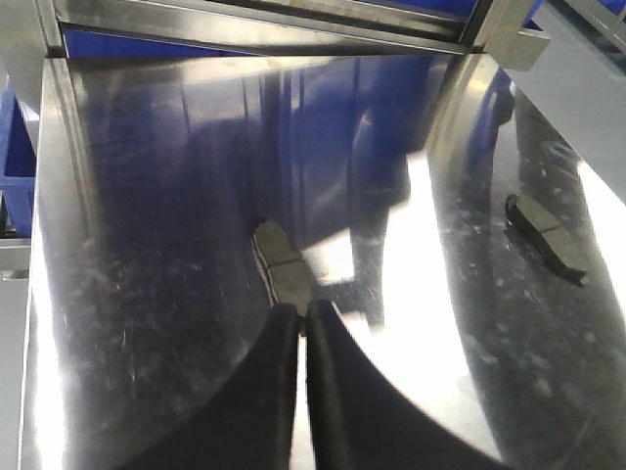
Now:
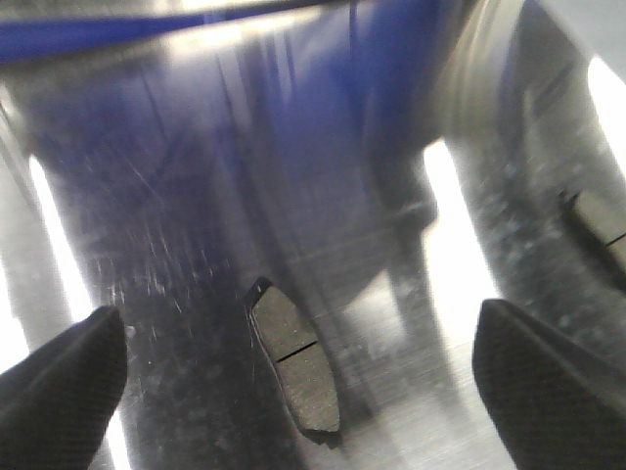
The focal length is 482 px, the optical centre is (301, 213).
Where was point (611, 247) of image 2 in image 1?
[540, 235]
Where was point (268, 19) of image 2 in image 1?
[288, 59]
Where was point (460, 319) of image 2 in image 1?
[417, 267]
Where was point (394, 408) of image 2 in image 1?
[358, 317]
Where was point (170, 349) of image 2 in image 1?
[186, 251]
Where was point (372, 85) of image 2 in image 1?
[363, 110]
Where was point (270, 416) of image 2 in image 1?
[258, 306]
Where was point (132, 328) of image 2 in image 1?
[159, 234]
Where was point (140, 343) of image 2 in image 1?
[164, 244]
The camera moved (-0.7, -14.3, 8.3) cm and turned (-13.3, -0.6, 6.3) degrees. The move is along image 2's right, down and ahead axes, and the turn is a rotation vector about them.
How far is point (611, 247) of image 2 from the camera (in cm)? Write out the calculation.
Same point in image 1: (540, 235)
Lens distortion: small
Without the rotation = (540, 235) rotated by (13.3, 0.6, -6.3) degrees = (547, 94)
Parallax in y = 94 - 247 = -153 px
Pixels from centre = 94 - 213 = -119 px
Depth = (focal length × move down - pixels from centre × move ahead) / parallax = (482 × (-14.3) - (-119) × 8.3) / (-153) = (-6892.6 - (-987.7)) / (-153) = -5904.9 / (-153) = 38.6 cm
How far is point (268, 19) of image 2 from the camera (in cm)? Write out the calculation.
Same point in image 1: (288, 59)
Lens distortion: small
Without the rotation = (288, 59) rotated by (13.3, 0.6, -6.3) degrees = (267, -74)
Parallax in y = -74 - 19 = -93 px
Pixels from centre = -74 - 213 = -287 px
Depth = (focal length × move down - pixels from centre × move ahead) / parallax = (482 × (-14.3) - (-287) × 8.3) / (-93) = (-6892.6 - (-2382.1)) / (-93) = -4510.5 / (-93) = 48.5 cm
